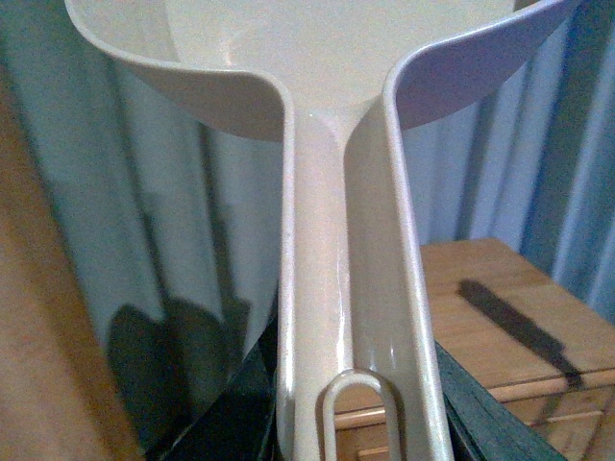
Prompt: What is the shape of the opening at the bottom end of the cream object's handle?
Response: A slot with a rounded top

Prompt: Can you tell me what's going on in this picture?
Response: A cream plastic object with a flared top and a long handle is held up close to the camera, with curtains and wooden furniture blurred behind it.

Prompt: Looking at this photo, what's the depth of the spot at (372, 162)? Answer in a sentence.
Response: Relative to the camera, the spot at (372, 162) sits at a depth of 9.7 centimeters.

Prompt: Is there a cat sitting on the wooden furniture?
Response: No, there is no cat on the wooden furniture.

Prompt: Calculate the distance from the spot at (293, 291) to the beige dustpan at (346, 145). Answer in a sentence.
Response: The distance from the spot at (293, 291) to the beige dustpan at (346, 145) is 5.5 centimeters.

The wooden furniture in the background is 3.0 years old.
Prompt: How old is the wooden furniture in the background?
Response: 3.0 years

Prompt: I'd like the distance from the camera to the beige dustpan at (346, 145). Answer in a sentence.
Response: From the look of it, the beige dustpan at (346, 145) is 11.5 centimeters from the camera.

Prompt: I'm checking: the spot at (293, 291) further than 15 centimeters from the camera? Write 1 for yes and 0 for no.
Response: 0

